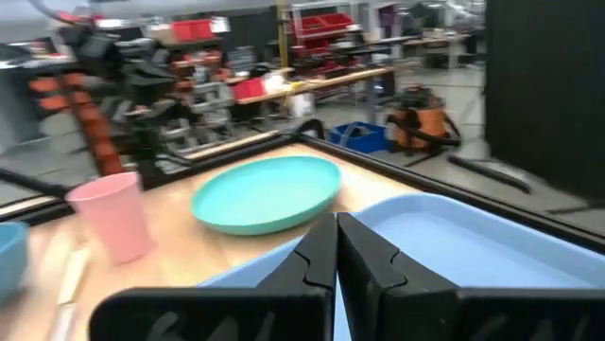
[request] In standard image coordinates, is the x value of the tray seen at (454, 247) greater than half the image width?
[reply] Yes.
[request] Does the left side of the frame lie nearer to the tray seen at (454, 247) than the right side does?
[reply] No.
